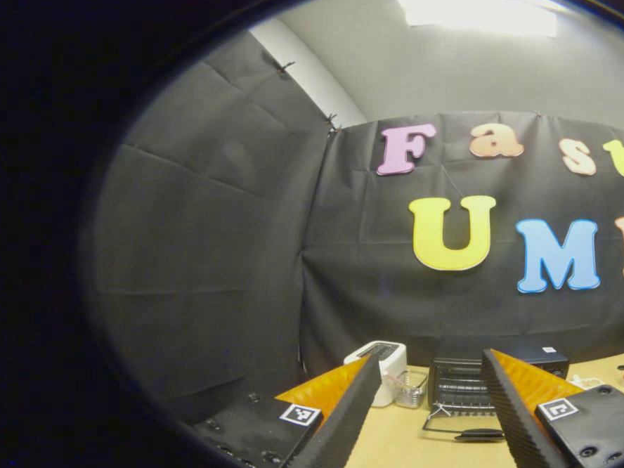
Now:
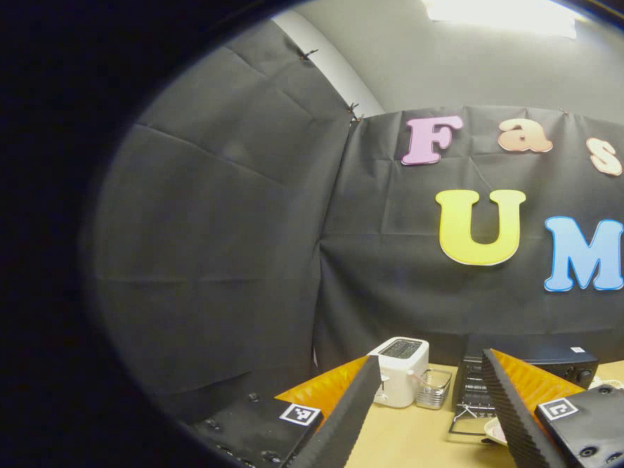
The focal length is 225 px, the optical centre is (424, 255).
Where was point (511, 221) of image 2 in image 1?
[482, 226]
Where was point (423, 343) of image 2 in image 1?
[400, 346]
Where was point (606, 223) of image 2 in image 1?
[579, 223]
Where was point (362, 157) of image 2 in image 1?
[340, 169]
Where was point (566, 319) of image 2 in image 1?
[541, 319]
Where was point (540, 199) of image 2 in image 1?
[512, 203]
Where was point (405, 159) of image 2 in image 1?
[380, 170]
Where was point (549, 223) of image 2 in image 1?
[521, 226]
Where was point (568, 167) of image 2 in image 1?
[539, 170]
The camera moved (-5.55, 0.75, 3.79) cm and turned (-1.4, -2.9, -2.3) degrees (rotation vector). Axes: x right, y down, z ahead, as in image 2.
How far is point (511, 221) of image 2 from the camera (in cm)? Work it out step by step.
Same point in image 1: (482, 226)
Lens distortion: too large to triangulate
Estimated depth ≈ 79.4 cm
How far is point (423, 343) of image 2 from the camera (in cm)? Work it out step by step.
Same point in image 1: (400, 346)
Lens distortion: too large to triangulate
Estimated depth ≈ 62.3 cm
